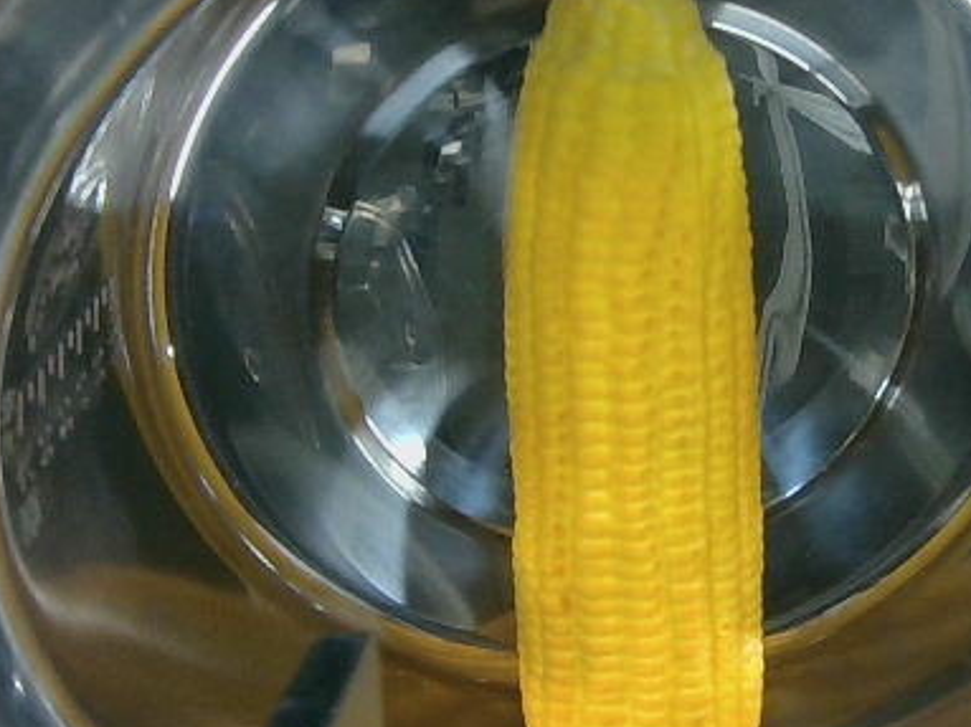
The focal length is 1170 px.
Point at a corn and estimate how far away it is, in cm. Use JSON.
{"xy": [632, 360], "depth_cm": 20.3}
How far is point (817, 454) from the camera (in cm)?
27.0
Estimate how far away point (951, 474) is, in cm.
26.0
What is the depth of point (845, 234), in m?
0.26
